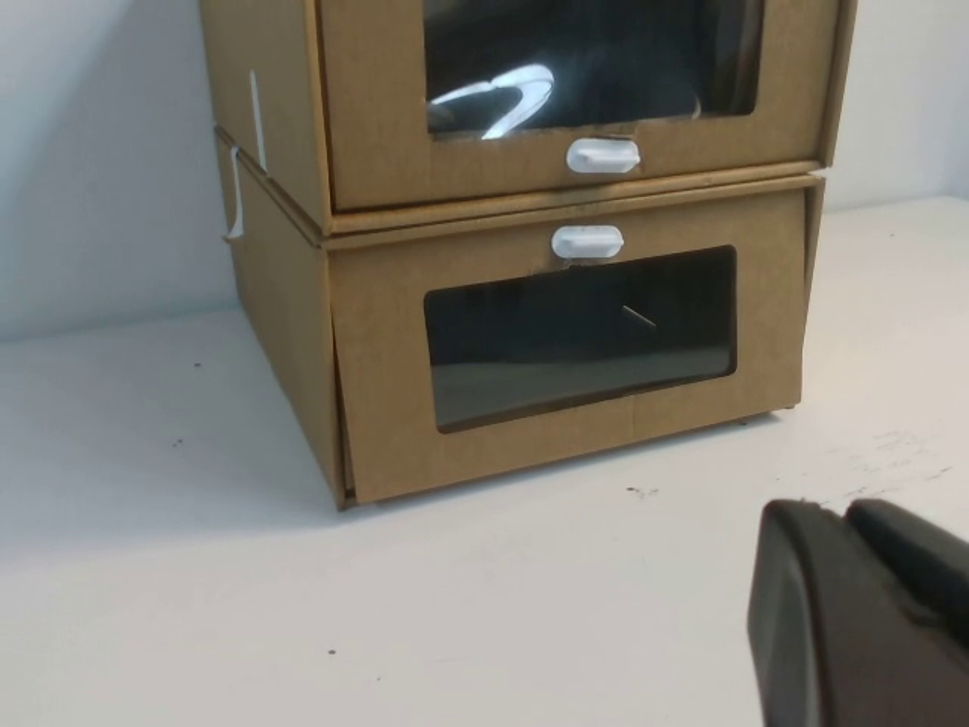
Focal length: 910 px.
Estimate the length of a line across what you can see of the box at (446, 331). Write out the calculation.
True size ≈ 36.1 cm
Opposite edges: (250, 318), (800, 355)
Size in the image = √((800 − 250)² + (355 − 318)²) = 551 px
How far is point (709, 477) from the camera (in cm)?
48.2
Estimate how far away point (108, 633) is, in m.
0.38
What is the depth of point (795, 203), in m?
0.48
